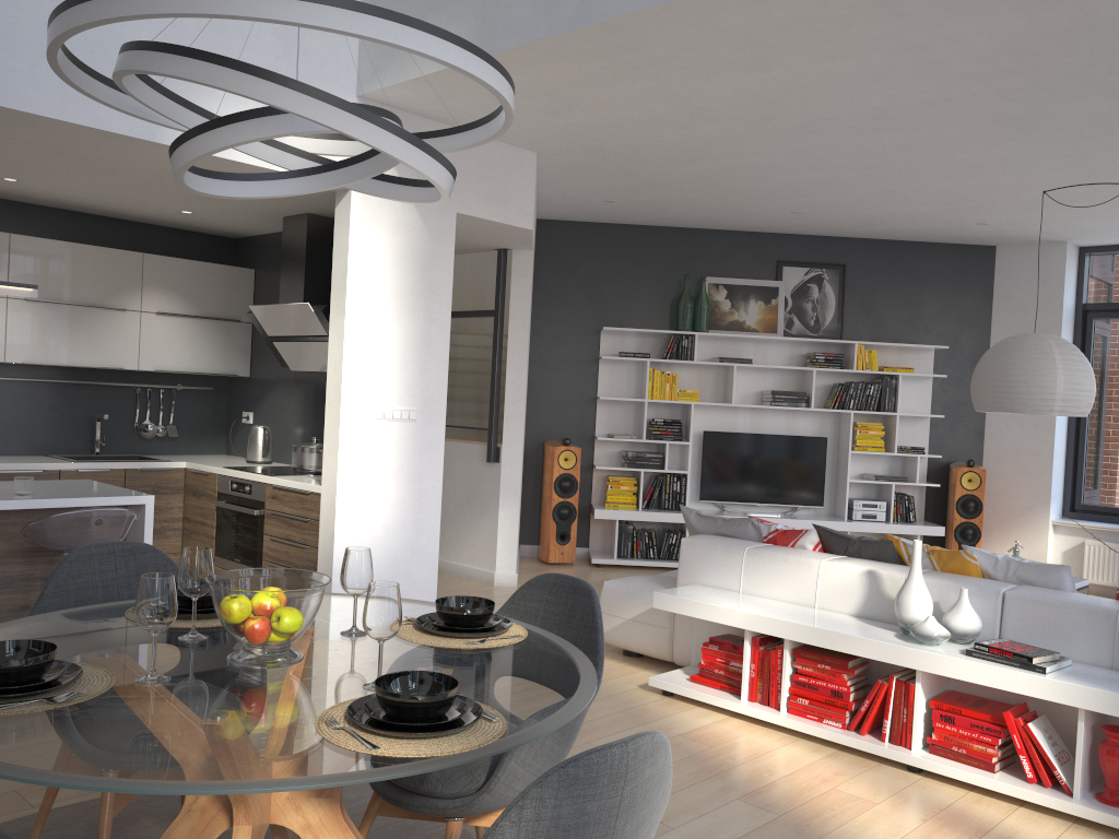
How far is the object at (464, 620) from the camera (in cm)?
259.2
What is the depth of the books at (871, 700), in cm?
409.4
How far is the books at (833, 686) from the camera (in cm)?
425.1
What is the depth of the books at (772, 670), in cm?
443.6
